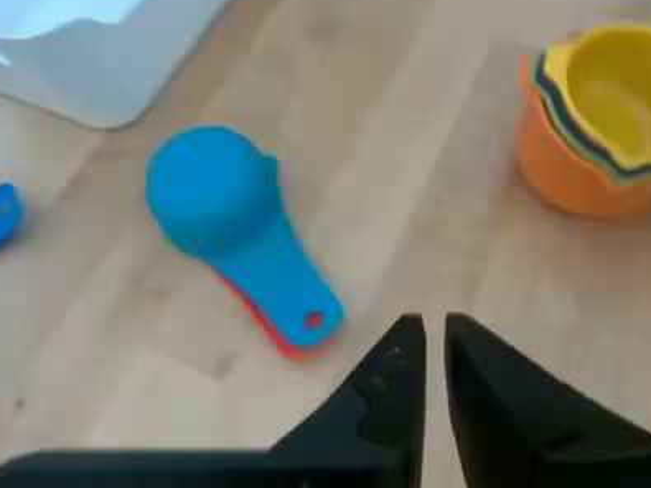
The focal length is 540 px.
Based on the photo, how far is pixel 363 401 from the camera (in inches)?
2.67

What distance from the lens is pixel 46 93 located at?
0.312 meters

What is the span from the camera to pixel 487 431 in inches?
2.86

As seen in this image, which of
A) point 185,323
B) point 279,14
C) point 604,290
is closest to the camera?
point 604,290

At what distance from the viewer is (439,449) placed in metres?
0.230

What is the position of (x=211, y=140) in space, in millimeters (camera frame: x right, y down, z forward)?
(-55, -51, 271)

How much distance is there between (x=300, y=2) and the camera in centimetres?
35.5

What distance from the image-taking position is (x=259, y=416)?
0.816ft

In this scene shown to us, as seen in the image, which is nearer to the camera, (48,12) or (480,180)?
(480,180)

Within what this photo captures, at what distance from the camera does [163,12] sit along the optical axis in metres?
0.308

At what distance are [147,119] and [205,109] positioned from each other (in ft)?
0.114

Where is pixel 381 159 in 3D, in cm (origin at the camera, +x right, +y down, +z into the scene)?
(3.2, -4.7, 29.6)

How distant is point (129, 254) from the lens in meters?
0.294

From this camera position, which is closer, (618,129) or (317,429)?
(317,429)

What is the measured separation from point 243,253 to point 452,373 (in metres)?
0.196

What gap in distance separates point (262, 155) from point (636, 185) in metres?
0.184

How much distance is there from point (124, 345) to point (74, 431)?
0.142 feet

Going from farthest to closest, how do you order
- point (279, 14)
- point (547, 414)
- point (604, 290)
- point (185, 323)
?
point (279, 14) > point (185, 323) > point (604, 290) > point (547, 414)

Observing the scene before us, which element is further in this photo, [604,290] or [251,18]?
[251,18]

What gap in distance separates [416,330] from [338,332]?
0.169 metres

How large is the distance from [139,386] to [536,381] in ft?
0.757

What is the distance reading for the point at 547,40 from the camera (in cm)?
31.4

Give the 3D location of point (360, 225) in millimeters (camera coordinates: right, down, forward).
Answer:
(19, -10, 282)
